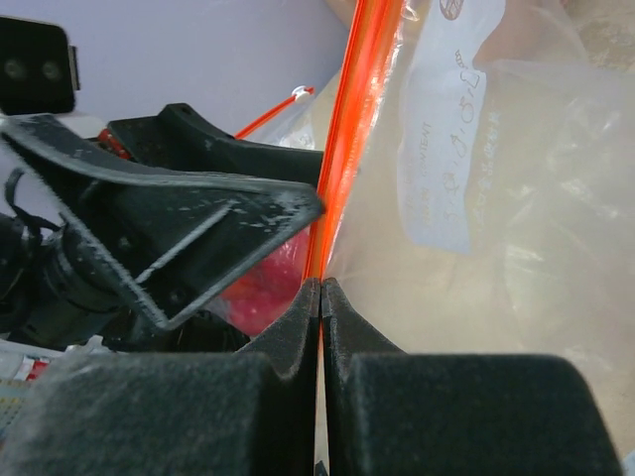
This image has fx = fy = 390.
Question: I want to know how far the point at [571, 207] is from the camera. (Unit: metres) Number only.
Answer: 0.319

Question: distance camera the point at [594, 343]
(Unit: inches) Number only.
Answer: 10.7

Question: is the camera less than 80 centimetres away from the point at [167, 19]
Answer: yes

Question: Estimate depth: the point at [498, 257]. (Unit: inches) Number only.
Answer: 13.5

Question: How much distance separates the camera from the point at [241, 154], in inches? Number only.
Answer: 8.6

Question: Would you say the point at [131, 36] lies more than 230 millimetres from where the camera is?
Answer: yes

